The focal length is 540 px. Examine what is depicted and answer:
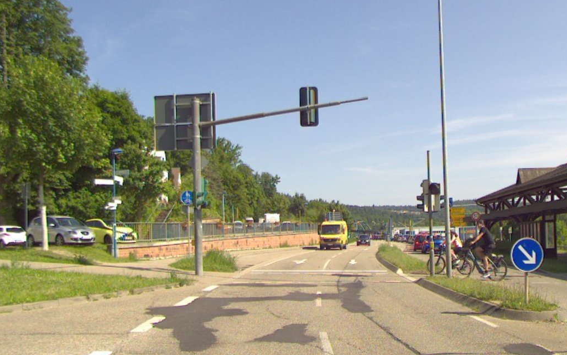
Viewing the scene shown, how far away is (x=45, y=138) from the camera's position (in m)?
22.3

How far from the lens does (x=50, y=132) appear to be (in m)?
22.0

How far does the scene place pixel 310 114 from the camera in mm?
19279

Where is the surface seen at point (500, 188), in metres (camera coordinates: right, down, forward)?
(16.21, 0.80, 39.80)

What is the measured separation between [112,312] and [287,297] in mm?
3909

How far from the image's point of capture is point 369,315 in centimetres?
982

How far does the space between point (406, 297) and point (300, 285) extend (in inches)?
144

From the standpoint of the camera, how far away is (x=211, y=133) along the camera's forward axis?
20056 mm

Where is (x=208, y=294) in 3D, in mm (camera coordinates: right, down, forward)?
(-1777, 2677, 12852)

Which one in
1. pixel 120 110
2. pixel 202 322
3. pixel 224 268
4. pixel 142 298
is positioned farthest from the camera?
pixel 120 110

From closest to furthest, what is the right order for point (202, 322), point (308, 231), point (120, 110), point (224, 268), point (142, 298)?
1. point (202, 322)
2. point (142, 298)
3. point (224, 268)
4. point (120, 110)
5. point (308, 231)

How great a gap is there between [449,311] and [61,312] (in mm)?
7326

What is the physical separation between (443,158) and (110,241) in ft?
56.9

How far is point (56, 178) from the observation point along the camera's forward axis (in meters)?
45.1

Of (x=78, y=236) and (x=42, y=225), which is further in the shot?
(x=78, y=236)

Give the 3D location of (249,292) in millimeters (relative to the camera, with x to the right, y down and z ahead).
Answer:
(-843, 2741, 13443)

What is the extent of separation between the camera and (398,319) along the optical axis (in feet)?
29.8

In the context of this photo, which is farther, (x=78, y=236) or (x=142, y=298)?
(x=78, y=236)

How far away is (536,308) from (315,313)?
13.0 feet

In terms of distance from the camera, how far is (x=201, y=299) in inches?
473

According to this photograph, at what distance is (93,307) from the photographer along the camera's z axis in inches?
434

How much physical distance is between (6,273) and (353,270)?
12001 millimetres

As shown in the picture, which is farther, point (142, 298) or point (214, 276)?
point (214, 276)
